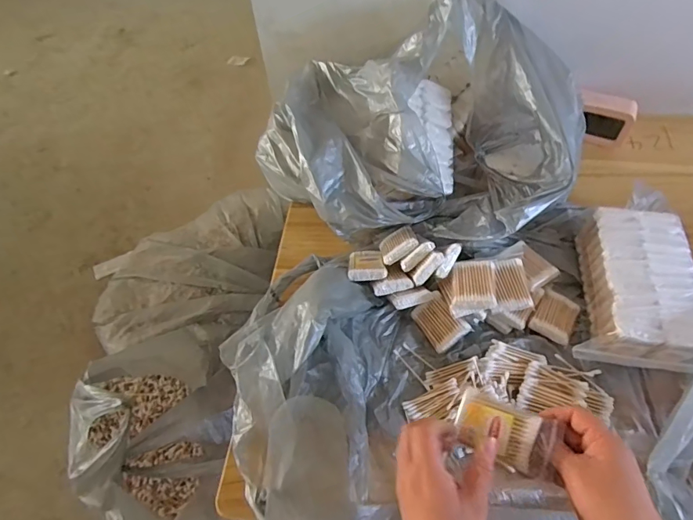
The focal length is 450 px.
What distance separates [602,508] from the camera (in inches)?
14.32

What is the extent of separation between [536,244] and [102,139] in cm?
159.4

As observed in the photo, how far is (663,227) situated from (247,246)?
0.921m

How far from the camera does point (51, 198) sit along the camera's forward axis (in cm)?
152.5

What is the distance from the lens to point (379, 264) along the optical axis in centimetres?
65.8

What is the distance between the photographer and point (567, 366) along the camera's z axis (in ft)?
1.911

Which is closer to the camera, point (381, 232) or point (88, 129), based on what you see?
point (381, 232)

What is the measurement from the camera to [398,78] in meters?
0.695

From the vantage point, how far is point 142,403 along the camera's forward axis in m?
0.947

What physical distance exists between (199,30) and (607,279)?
2.312 metres

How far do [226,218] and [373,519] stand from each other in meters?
0.922

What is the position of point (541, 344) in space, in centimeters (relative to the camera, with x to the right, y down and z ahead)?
(26.7, 11.6, 60.8)

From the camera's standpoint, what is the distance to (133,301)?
3.816ft

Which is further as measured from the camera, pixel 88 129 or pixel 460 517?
pixel 88 129

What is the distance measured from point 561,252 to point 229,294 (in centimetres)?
77.4

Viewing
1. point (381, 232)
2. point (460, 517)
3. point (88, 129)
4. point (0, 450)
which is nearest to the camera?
point (460, 517)

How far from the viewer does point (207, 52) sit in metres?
2.098

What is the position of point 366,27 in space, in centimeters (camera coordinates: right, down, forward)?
(3.7, -41.9, 80.6)

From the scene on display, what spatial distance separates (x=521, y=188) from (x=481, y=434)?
0.402 meters

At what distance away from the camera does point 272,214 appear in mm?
1248

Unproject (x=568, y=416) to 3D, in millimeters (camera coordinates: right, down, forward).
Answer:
(209, 147, 418)

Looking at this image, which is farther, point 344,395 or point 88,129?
point 88,129

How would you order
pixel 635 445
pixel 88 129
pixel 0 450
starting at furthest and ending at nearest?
pixel 88 129
pixel 0 450
pixel 635 445
